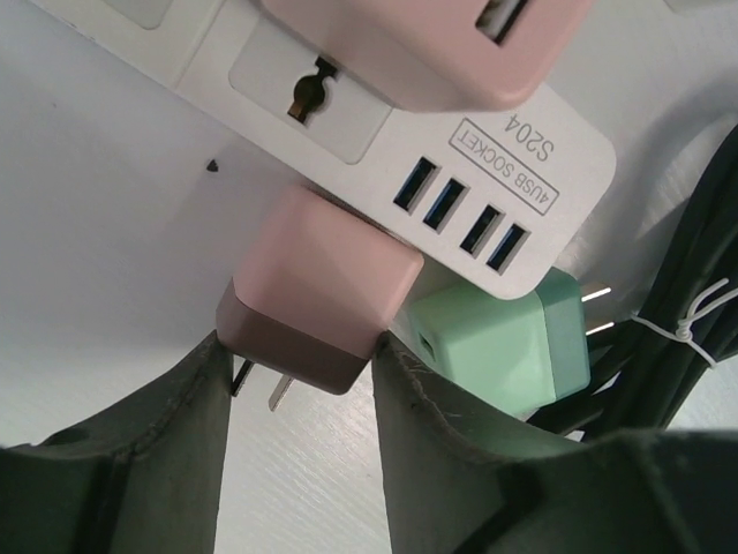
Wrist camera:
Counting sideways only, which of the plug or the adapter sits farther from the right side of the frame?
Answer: The plug.
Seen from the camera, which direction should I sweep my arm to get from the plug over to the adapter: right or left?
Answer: Right.
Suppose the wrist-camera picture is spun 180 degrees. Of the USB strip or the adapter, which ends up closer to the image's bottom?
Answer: The USB strip.
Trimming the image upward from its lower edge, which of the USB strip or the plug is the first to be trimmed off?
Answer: The plug.
